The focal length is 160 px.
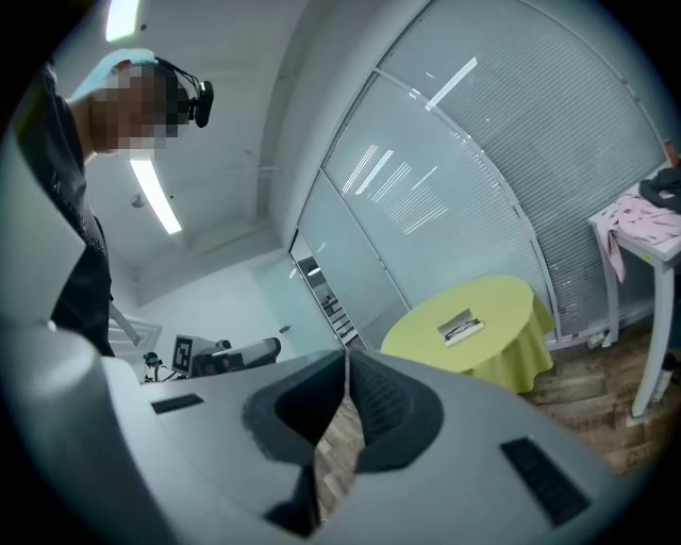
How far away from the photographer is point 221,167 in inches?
71.88

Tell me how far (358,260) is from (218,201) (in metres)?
2.661

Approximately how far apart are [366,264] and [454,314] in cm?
102.4

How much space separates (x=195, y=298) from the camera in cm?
210.3

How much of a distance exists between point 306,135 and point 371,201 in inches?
47.65

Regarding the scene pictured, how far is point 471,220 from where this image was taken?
786mm

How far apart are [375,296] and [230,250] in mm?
2768

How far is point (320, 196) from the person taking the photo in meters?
1.754

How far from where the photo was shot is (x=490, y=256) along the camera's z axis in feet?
2.505

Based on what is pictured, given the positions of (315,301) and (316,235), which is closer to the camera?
(316,235)

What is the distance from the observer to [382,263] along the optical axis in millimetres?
1445

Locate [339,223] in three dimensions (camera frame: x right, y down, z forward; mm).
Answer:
(-27, -504, 1680)

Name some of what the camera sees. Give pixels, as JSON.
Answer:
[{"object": "ceiling strip light", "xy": [153, 197]}, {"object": "glass wall", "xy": [426, 161]}]

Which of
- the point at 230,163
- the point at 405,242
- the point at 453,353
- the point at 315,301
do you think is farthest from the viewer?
the point at 315,301

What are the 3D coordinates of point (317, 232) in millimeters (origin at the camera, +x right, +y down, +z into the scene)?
(-328, -495, 2078)

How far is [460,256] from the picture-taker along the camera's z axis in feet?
3.009

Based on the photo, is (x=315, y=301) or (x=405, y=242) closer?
(x=405, y=242)

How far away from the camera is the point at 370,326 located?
1939 mm
